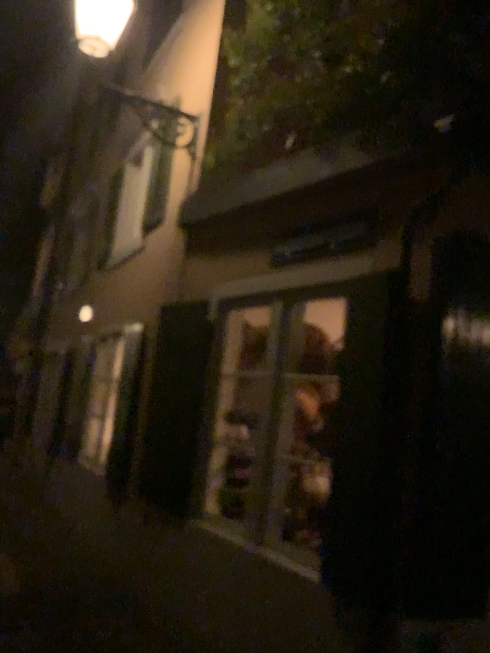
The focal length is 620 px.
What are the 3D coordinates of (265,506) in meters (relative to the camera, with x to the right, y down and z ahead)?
(0.12, 1.08, 3.75)

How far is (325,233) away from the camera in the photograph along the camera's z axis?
11.7 ft

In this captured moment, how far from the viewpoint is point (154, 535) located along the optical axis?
14.9 feet

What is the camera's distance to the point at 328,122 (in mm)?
2952

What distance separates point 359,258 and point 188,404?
1784 mm

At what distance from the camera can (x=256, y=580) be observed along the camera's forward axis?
138 inches

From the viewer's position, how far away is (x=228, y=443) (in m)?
4.40

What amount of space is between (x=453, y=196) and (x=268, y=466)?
1.88 meters

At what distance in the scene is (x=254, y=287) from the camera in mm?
4097

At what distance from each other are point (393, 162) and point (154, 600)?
131 inches

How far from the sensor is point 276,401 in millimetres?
3749

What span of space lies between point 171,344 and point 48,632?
2.08m

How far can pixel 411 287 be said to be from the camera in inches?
116

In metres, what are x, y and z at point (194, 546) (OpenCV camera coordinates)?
(-0.33, 1.45, 4.11)

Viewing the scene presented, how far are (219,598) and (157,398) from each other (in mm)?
1570

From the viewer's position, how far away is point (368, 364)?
296 cm

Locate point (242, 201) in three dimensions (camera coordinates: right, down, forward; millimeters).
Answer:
(-16, -840, 4160)

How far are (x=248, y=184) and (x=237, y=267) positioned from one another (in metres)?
0.57
